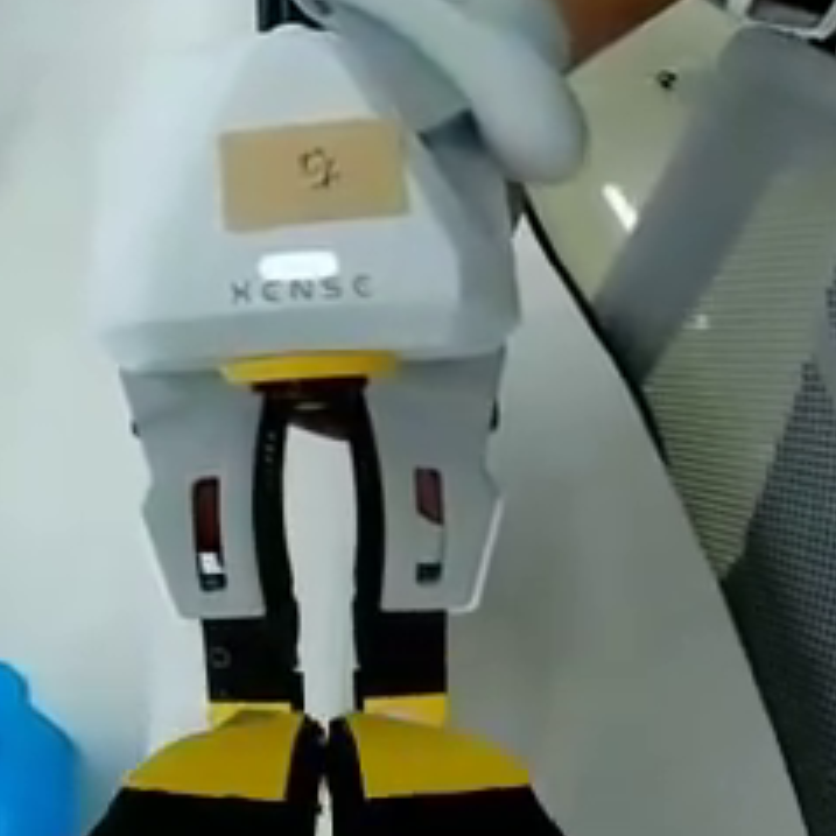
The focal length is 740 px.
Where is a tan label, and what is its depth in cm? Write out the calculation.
Pixel: (323, 169)
Endpoints: (222, 183), (403, 164)
Span in pixels = √((403 - 222)² + (183 - 164)²) = 182 px
Physical span ≈ 2.5 cm
Depth = focal length × physical span / span in pixels = 740 × 2.5 / 182 = 10.2 cm
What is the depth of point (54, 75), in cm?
70.8
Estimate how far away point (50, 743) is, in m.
0.21
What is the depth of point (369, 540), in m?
0.17
